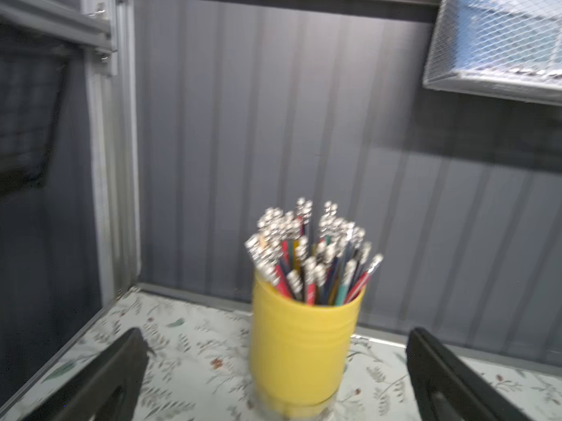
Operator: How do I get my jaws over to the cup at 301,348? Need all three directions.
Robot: 2.4 cm right / 14.4 cm down / 9.5 cm forward
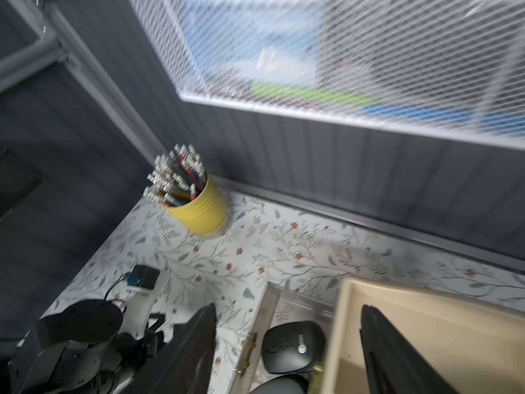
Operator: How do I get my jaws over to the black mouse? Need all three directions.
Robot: 0.0 cm left / 22.9 cm down / 12.5 cm forward
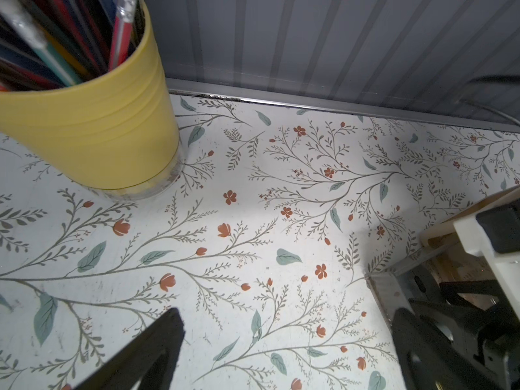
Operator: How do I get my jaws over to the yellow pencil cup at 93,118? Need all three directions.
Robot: 11.4 cm left / 6.7 cm up / 7.1 cm forward
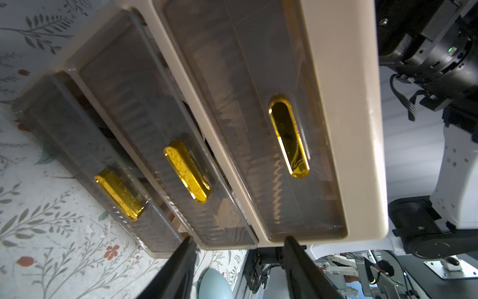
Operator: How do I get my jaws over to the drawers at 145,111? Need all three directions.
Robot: 6.3 cm left / 5.8 cm up / 4.9 cm forward
